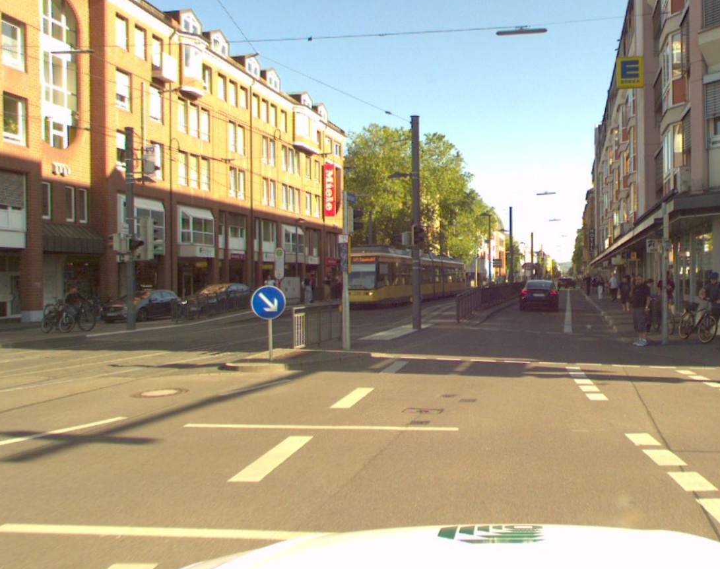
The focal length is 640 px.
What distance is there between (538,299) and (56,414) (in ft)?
74.6

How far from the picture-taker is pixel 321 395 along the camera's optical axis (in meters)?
8.99

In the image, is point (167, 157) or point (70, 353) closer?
point (70, 353)

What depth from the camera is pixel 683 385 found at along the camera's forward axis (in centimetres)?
889

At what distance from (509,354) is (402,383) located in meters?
4.12

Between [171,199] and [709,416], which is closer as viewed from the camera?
[709,416]

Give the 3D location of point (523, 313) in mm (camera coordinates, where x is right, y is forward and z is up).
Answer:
(6999, 26069, -1237)

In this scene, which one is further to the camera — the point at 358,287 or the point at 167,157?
the point at 167,157

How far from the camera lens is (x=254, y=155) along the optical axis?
5125cm

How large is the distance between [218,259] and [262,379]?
36.5 metres

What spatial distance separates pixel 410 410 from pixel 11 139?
2928 centimetres

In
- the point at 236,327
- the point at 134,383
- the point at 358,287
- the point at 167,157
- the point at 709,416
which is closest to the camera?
the point at 709,416

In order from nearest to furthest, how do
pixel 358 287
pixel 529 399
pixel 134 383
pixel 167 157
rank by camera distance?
pixel 529 399, pixel 134 383, pixel 358 287, pixel 167 157

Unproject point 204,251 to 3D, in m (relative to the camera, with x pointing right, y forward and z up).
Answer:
(-9.28, 43.48, 2.03)

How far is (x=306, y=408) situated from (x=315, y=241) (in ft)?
183

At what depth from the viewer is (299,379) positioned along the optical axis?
1047 centimetres

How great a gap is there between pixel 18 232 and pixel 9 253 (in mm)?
4002

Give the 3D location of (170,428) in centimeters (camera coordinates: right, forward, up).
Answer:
(-189, 728, -150)

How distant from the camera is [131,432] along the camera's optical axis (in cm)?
734

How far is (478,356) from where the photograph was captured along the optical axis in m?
12.7

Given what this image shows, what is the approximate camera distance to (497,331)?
18.5 meters

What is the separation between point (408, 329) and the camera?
19417 millimetres

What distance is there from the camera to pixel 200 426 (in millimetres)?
7450
